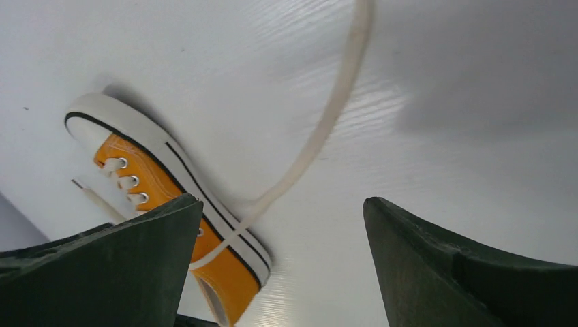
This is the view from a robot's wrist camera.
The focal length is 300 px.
Approach-axis distance from fingertips to the shoe, please. Use inches.
2.9 inches

Compared with the jaws, is the shoe on the left or the right?
Left

